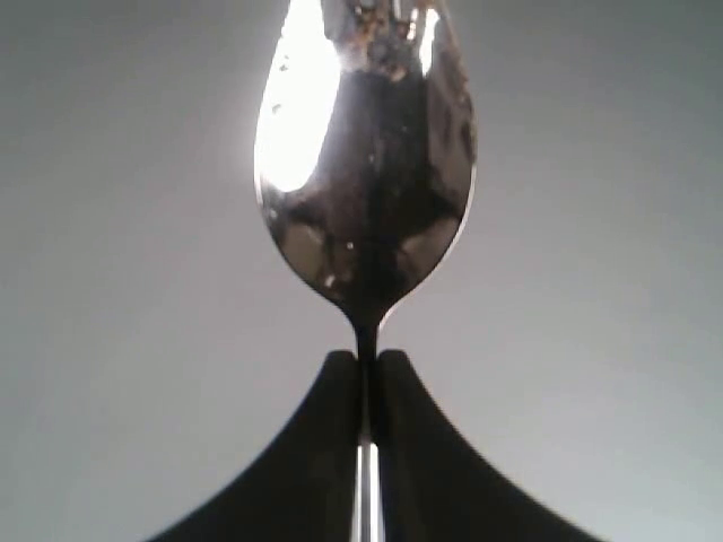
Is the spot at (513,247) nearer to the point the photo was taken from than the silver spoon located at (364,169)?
No
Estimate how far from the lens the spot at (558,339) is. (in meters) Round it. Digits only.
0.59
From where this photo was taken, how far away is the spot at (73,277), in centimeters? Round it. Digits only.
58
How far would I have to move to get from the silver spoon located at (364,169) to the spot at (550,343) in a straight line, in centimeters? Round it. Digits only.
53
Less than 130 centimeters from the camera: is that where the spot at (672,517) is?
Yes
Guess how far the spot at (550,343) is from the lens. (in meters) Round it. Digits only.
0.59
